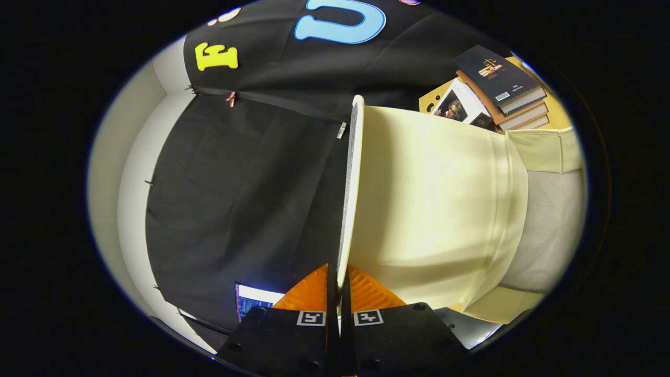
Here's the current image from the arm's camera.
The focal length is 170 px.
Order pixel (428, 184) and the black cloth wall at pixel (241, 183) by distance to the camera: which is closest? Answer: pixel (428, 184)
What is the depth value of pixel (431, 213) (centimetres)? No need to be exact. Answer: 15 centimetres
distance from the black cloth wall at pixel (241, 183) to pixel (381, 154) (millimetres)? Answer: 744 millimetres
